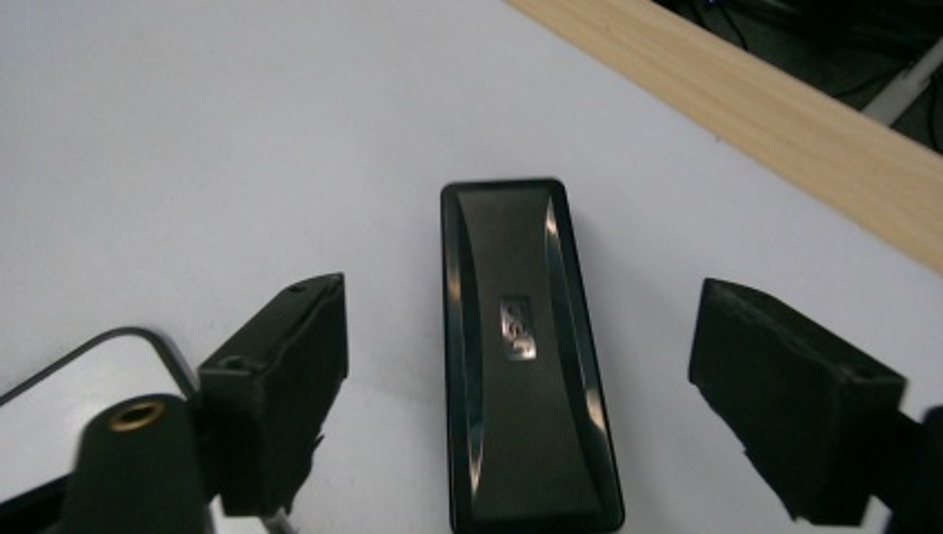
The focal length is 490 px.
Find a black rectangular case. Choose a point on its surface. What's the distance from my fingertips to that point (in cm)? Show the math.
Where the fingertips would meet: at (508, 295), depth ≈ 11.2 cm
Black rectangular case: at (532, 459), depth ≈ 13.9 cm
Ahead = object depth − fingertip depth = 13.9 − 11.2 = 2.7 cm
Right of the fingertips ≈ 0.9 cm
Down from the fingertips ≈ 4.9 cm
Distance = √(ahead² + right² + down²) = √(2.7² + 0.9² + 4.9²) = 5.7 cm
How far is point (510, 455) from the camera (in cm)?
14.0
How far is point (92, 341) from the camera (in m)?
0.185
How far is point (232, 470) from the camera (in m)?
0.067
